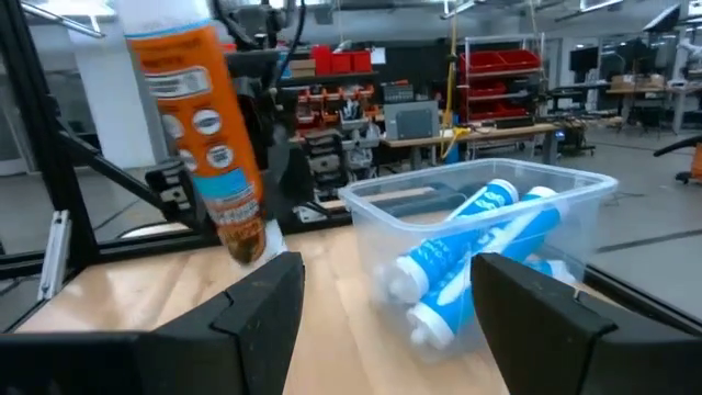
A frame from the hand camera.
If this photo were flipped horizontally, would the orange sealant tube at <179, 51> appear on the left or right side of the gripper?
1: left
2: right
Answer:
2
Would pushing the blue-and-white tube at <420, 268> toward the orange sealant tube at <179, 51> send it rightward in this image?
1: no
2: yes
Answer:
1
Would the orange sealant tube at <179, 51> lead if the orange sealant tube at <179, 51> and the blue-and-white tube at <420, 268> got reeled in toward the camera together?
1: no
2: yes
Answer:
2
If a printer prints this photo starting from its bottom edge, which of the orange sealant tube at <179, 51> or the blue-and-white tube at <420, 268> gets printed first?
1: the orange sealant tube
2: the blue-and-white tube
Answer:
2
